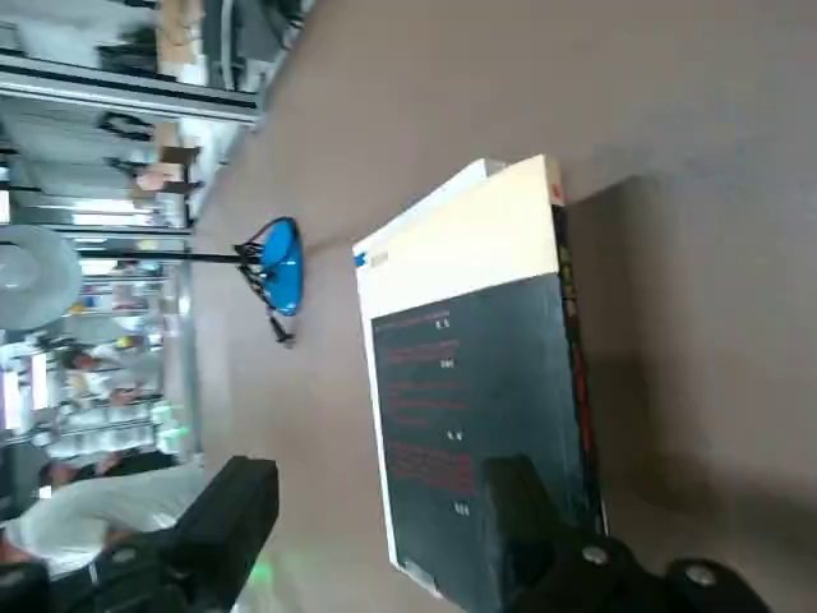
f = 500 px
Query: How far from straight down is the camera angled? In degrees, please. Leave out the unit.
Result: 61
